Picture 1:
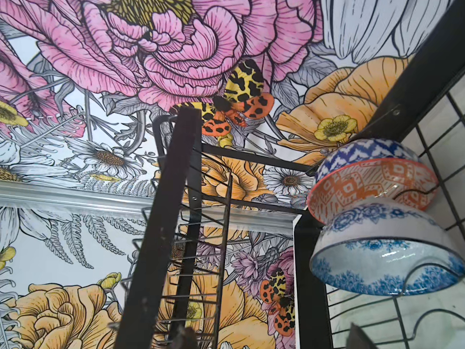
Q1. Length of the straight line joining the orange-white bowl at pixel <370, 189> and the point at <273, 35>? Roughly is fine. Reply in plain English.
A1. Close to 185 millimeters.

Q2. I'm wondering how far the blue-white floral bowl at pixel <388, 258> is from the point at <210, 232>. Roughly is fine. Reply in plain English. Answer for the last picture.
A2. Roughly 484 millimeters.

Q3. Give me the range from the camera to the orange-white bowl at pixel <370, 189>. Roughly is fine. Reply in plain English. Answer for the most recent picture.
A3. About 184 millimeters from the camera.

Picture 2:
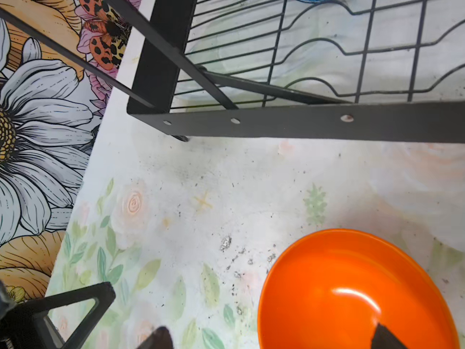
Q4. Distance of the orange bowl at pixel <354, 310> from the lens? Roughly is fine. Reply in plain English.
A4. 163 millimeters or so.

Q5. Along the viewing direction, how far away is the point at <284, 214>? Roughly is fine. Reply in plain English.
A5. 228 millimeters from the camera.

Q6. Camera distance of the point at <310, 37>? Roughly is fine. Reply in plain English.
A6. Its depth is about 239 millimeters.

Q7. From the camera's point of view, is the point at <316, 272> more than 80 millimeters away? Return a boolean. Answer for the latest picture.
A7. True

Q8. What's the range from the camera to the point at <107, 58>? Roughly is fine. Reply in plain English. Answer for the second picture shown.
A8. Depth: 562 millimeters.

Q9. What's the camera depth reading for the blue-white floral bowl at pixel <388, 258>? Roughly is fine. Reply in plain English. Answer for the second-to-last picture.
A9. Its depth is about 232 millimeters.

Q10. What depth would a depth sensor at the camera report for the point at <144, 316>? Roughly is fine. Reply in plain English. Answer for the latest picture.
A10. Roughly 318 millimeters from the viewpoint.

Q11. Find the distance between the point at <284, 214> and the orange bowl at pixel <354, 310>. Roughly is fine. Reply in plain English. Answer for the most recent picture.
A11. Close to 97 millimeters.

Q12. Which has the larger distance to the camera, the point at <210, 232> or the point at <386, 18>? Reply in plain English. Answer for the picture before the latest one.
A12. Farther: the point at <210, 232>

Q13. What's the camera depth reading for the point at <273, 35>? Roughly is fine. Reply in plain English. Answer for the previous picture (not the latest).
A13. About 272 millimeters from the camera.

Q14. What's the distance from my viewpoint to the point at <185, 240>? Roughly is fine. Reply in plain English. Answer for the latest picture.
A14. About 303 millimeters.

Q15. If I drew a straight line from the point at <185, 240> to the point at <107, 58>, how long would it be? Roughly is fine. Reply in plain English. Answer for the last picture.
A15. Approximately 433 millimeters.

